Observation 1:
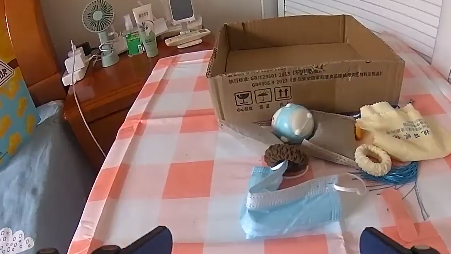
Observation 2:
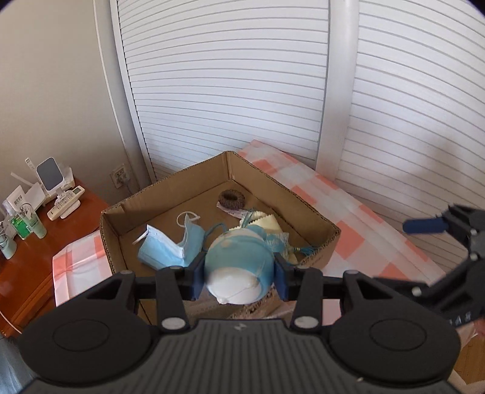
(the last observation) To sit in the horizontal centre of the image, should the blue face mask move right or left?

right

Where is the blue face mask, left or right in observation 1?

right

